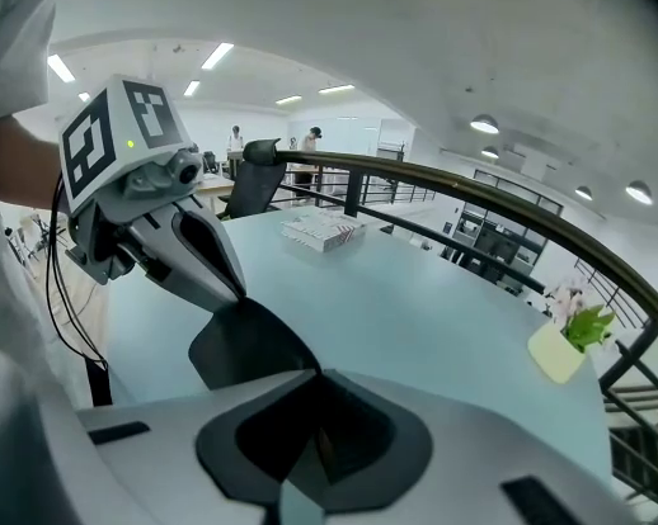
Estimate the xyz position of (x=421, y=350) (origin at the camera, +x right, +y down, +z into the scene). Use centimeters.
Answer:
(14.1, 13.2, 25.9)

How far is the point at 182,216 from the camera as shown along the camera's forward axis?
12.9 cm

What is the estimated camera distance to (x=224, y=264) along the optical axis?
0.156m

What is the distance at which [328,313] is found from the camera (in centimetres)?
30.7

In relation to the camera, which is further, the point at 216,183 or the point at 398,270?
the point at 216,183

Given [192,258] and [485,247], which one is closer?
[192,258]

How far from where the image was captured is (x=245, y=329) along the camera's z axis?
138 millimetres

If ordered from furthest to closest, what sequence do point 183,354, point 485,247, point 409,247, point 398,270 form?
1. point 485,247
2. point 409,247
3. point 398,270
4. point 183,354

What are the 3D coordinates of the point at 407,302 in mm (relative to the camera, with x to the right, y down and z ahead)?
(154, 77, 357)

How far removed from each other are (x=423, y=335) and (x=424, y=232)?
1.822 ft

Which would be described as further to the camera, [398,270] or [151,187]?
[398,270]

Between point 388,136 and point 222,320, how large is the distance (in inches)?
232.25

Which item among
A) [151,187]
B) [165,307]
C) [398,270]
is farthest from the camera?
[398,270]

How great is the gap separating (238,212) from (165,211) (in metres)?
1.187

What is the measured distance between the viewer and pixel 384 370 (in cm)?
22.6

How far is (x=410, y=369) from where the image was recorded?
0.753 ft

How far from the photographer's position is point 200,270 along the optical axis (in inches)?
4.78

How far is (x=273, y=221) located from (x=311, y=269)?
1.072 feet

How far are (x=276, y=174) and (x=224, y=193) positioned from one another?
0.563 meters

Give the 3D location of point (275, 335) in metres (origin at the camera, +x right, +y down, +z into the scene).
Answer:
(-0.038, 0.052, 0.128)

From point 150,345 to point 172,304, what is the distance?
0.089 meters

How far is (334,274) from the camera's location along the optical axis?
41.1cm

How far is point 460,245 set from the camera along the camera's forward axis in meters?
0.646
